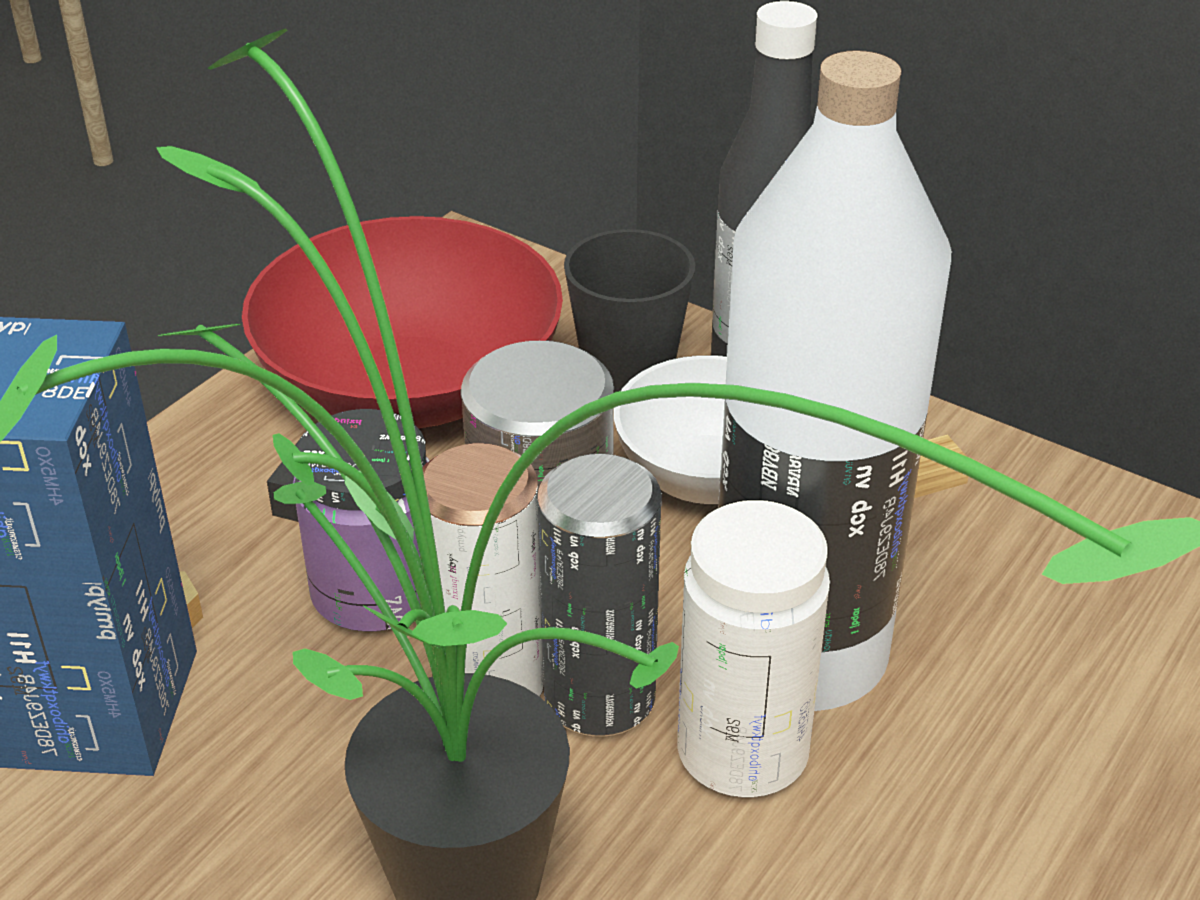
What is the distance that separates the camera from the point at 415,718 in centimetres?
69.4

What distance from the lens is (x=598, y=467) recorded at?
0.73m

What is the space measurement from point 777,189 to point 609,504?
15.0 centimetres

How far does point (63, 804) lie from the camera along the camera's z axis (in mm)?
762

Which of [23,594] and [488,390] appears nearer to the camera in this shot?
[23,594]

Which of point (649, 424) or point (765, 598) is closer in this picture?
point (765, 598)

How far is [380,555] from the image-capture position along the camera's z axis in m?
0.81

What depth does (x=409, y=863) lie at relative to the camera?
66.1cm

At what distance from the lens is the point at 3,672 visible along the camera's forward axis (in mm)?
735

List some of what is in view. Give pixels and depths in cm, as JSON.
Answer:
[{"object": "jar", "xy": [751, 647], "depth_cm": 69.6}, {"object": "bowl", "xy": [429, 303], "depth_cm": 104.3}]

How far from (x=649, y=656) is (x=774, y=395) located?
0.17 m

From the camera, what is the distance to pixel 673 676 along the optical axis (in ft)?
2.69

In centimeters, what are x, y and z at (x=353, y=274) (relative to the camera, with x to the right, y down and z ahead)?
(-15.1, -10.7, 103.8)

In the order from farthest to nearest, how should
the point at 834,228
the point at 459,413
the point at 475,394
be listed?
the point at 459,413 > the point at 475,394 > the point at 834,228

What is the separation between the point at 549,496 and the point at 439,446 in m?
0.25

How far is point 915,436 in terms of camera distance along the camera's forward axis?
0.39 meters

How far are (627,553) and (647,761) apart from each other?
0.12 meters

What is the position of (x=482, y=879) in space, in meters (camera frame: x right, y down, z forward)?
(-0.046, 0.169, 0.667)
